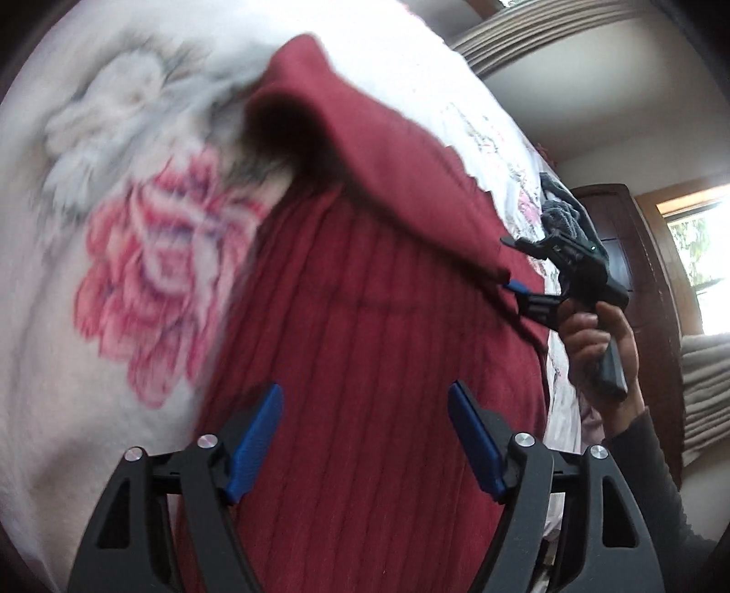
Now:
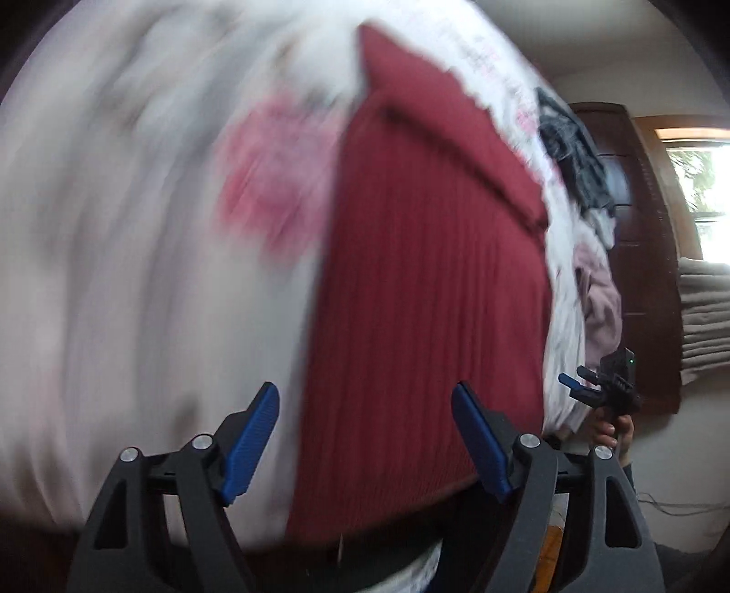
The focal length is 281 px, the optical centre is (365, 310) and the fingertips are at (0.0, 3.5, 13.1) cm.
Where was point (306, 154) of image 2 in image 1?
[221, 235]
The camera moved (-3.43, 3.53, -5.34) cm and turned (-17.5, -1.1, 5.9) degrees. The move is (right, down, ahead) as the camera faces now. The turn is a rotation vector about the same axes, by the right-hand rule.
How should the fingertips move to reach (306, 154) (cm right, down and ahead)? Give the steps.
In image 1: (221, 235)
Lens distortion: too large to triangulate
Depth by eye ≈ 15.9 cm
Right of the camera ≈ -3.8 cm
Down from the camera ≈ -10.1 cm
From the fingertips = (right, down, depth) − fingertips = (-3.8, -10.1, 15.9) − (0.0, 3.5, 13.1) = (-3.8, -13.6, 2.8) cm
If I closed now, would that point be between the fingertips? no
